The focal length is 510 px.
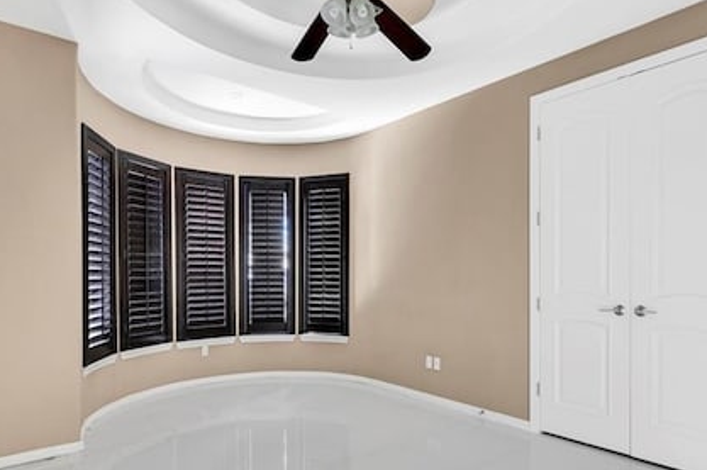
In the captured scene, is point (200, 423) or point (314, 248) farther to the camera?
point (314, 248)

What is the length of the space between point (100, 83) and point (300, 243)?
2543 mm

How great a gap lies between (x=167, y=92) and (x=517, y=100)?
3019 mm

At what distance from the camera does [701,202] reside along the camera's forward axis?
289 centimetres

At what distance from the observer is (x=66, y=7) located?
3.15 metres

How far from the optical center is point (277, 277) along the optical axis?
232 inches

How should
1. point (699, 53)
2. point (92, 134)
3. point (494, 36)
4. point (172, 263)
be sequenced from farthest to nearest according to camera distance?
point (172, 263) → point (92, 134) → point (494, 36) → point (699, 53)

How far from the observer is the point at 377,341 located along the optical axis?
17.3 feet

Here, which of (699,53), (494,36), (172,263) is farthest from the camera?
(172,263)

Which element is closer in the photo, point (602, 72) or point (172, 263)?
point (602, 72)

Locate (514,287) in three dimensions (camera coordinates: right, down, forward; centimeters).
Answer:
(127, 42, 395)

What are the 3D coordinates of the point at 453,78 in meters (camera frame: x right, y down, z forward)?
(0.79, -1.21, 4.07)

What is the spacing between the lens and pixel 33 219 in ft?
11.0

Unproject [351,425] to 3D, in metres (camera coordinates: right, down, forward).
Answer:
(-0.01, 1.51, 3.95)

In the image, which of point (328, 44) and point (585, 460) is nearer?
point (585, 460)

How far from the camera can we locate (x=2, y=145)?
329cm

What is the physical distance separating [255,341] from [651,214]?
13.7 feet

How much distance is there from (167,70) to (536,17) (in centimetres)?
279

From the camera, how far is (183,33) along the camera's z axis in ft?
10.8

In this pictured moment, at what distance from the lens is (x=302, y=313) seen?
19.1 feet

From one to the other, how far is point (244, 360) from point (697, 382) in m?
4.32

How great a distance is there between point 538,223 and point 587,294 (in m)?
0.64

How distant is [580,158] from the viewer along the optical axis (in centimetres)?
355
